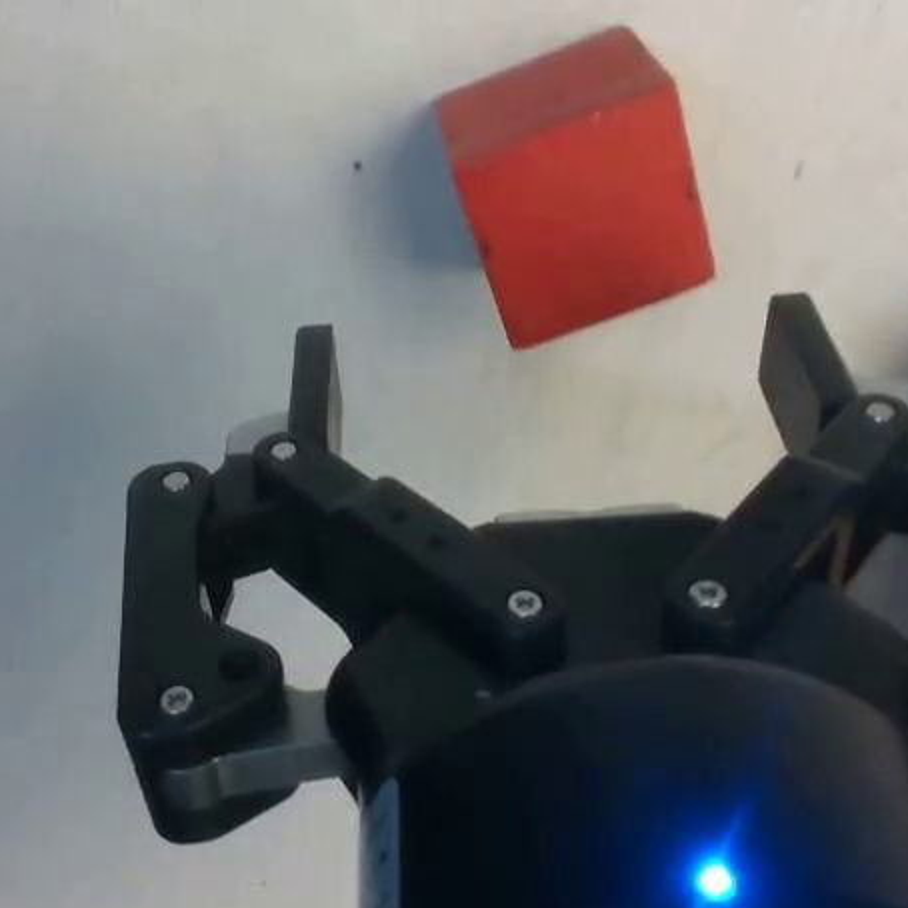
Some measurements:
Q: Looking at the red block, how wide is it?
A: About 5.0 cm
